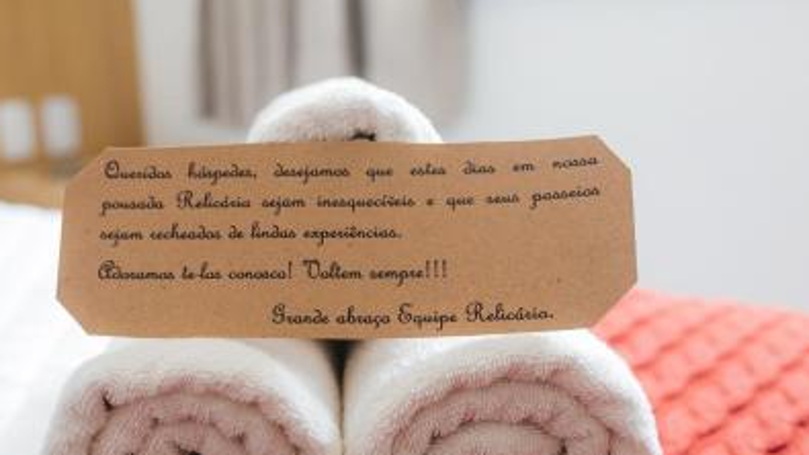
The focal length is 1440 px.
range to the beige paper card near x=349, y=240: 49.2 cm
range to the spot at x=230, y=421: 48.1 cm
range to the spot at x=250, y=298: 49.2 cm
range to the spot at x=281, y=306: 49.1 cm
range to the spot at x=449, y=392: 47.4 cm
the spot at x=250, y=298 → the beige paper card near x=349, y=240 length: 3.9 cm
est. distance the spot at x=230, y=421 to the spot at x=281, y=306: 4.3 cm
